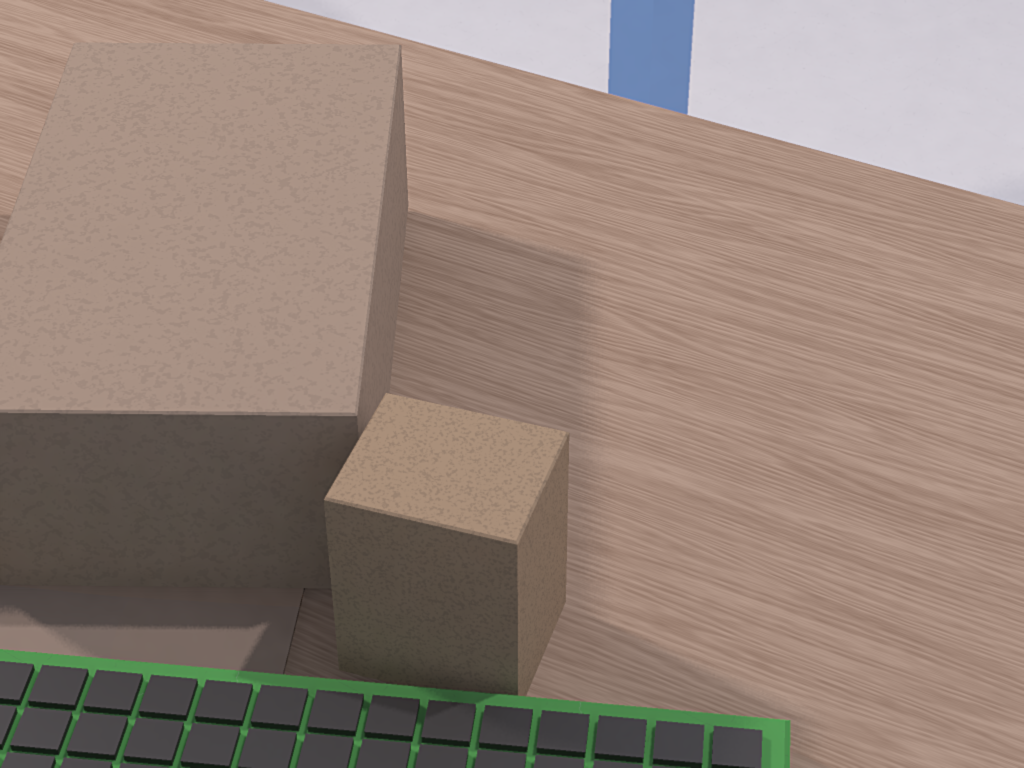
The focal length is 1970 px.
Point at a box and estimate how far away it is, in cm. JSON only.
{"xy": [448, 548], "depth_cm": 63.5}
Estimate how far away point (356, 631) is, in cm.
67.6
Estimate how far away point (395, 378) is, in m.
0.82
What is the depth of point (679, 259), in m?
0.88
